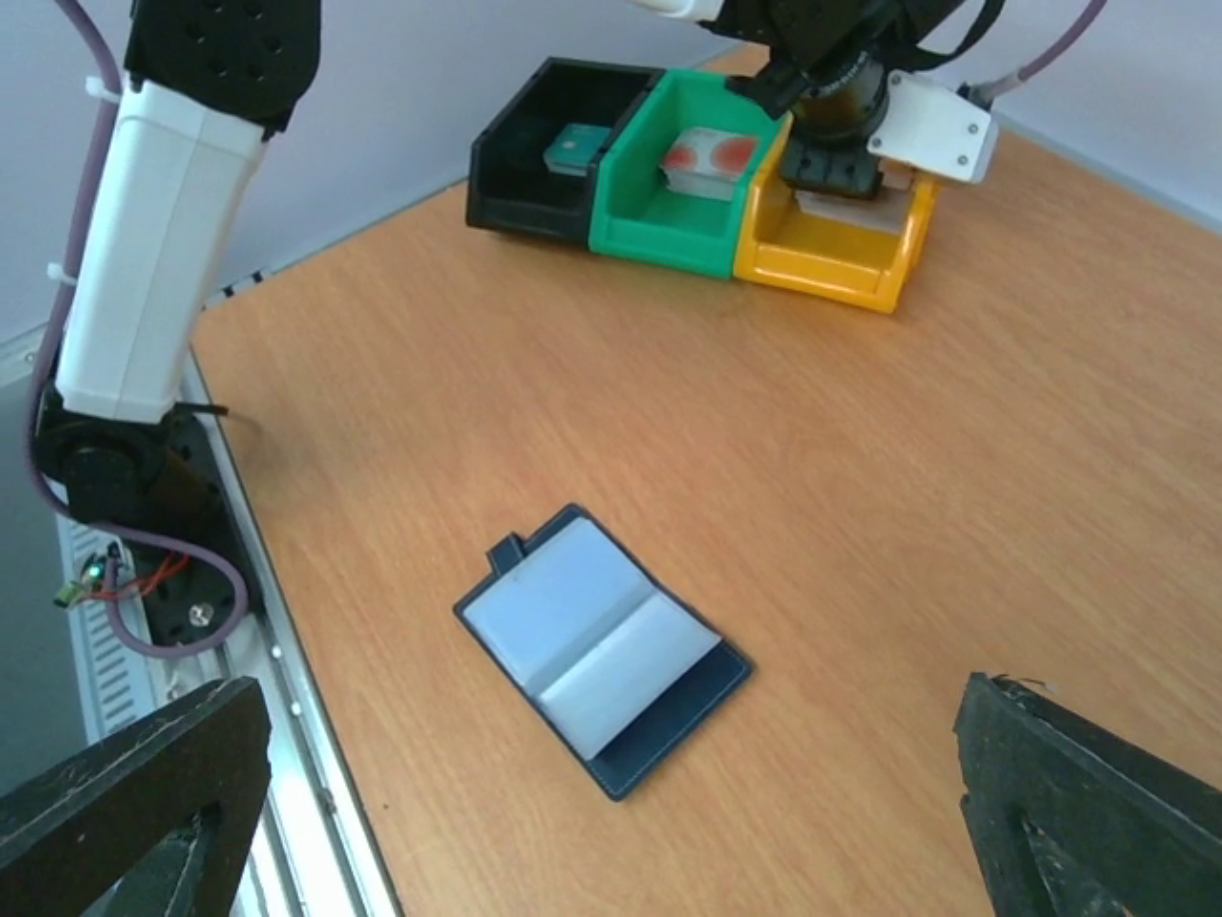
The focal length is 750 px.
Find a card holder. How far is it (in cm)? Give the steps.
Location: (613, 660)
Opposite edges: (530, 702), (653, 579)
Size in pixels = √((653 - 530)² + (702 - 579)²) = 174 px
Actual size ≈ 10.0 cm
Distance = focal length × actual size / size in pixels = 750 × 10.0 / 174 = 43.1 cm
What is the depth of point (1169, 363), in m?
0.491
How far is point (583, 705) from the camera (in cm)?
40.8
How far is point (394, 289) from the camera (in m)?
0.655
